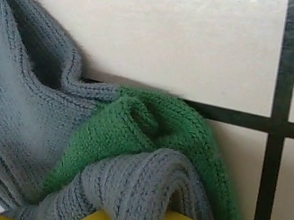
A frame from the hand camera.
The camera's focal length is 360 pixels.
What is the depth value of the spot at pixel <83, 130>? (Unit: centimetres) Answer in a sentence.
Along the camera's viewing axis, the spot at pixel <83, 130> is 10.2 centimetres out.
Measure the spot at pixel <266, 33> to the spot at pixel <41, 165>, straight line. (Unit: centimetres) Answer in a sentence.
The distance of the spot at pixel <266, 33> from the spot at pixel <41, 165> is about 8.4 centimetres.
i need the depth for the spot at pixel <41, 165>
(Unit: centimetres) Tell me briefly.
The spot at pixel <41, 165> sits 12.1 centimetres from the camera.
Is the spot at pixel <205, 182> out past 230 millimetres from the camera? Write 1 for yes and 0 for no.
0
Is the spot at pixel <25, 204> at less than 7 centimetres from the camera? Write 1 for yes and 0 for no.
0
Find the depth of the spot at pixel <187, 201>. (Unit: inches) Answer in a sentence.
Seen from the camera, the spot at pixel <187, 201> lies at a depth of 3.4 inches.
